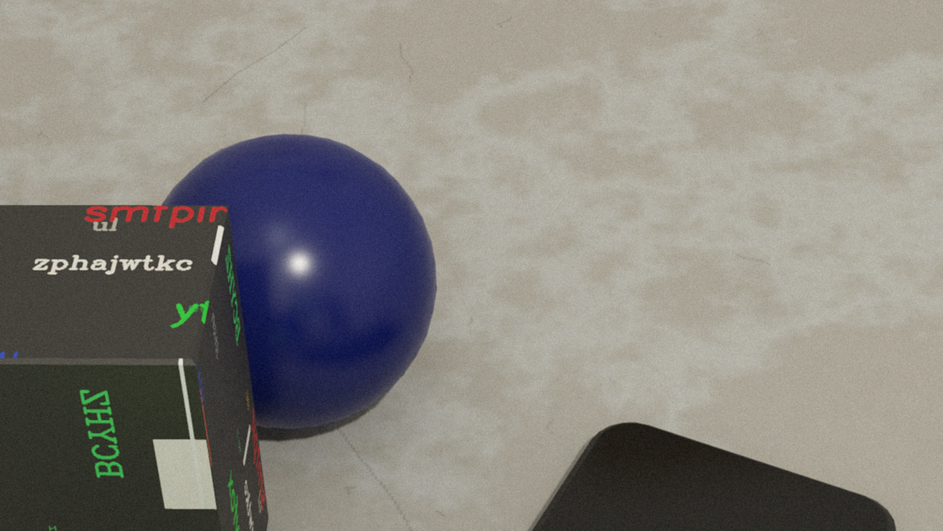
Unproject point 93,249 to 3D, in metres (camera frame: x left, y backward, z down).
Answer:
(0.071, -0.400, -0.003)

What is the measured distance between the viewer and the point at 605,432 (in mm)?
474

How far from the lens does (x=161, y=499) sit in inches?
15.67

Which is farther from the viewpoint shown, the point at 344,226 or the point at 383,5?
the point at 383,5

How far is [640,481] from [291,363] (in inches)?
3.18

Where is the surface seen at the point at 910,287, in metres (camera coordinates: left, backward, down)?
(-0.108, -0.521, 0.006)

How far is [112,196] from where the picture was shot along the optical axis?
55.8 centimetres

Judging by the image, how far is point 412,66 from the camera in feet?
1.97

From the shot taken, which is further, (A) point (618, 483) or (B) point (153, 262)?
(A) point (618, 483)

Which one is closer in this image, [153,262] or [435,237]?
[153,262]

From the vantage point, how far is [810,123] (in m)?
0.57

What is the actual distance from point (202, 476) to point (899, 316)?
19.7cm

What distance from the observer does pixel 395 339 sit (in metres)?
0.46

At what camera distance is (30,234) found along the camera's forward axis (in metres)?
0.40

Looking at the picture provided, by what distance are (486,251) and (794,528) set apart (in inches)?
4.85

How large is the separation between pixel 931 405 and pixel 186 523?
184mm

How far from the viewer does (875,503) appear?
455mm
